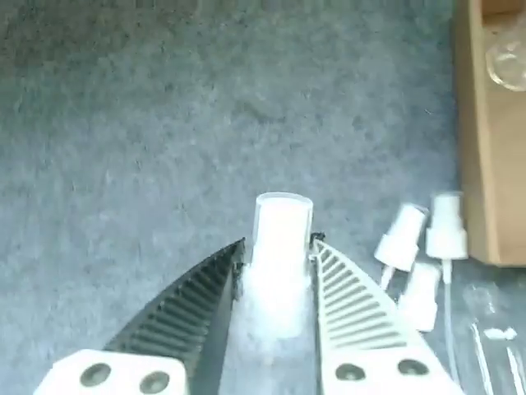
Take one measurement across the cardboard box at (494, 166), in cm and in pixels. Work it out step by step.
Actual span ≈ 14.6 cm
Endpoints: (486, 17), (500, 265)
Span in pixels = √((500 - 486)² + (265 - 17)²) = 248 px
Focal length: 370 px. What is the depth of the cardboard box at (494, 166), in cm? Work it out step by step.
Depth = focal length · actual span / span in pixels = 370 · 14.6 / 248 = 21.8 cm
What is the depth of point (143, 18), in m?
0.270
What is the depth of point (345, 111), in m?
0.246
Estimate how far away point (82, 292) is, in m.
0.296
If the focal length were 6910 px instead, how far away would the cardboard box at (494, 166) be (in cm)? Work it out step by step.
Depth = focal length · actual span / span in pixels = 6910 · 14.6 / 248 = 406.8 cm
